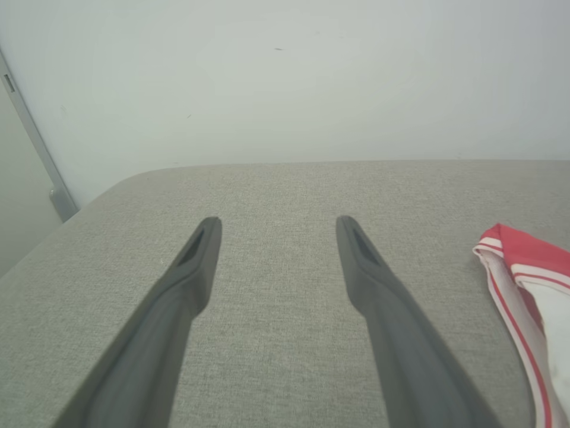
Which is farther from the spot the photo was taken from, the spot at x=531, y=298 or the spot at x=10, y=91? Answer in a sentence. -> The spot at x=10, y=91 is farther.
Which is farther from the spot the photo was taken from, the spot at x=226, y=110 or the spot at x=234, y=244? Answer in a sentence. -> The spot at x=226, y=110 is farther.
Which is farther from the spot the photo was taken from, the spot at x=31, y=44 or the spot at x=376, y=295? Answer in a sentence. -> The spot at x=31, y=44 is farther.
what is distance of the spot at x=210, y=42 to the camera
Tell me briefly. -> Estimated at 551 millimeters.
